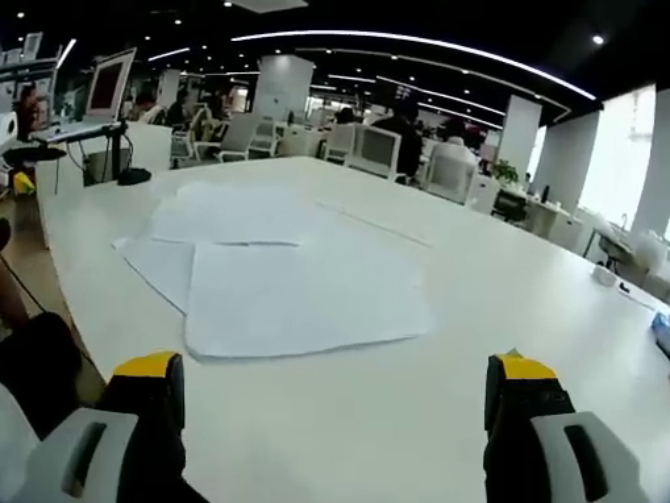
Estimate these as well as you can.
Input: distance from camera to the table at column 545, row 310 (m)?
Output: 0.40 m
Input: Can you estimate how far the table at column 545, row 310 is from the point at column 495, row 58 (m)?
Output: 4.24 m
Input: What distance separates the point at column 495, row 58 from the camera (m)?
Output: 2.80 m
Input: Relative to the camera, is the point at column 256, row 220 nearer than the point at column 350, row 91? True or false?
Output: True
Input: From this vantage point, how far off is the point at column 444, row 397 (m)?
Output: 0.23 m
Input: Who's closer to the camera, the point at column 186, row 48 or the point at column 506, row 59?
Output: The point at column 506, row 59
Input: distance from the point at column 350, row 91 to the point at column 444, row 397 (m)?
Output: 5.78 m
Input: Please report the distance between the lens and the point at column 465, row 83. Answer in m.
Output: 4.76 m
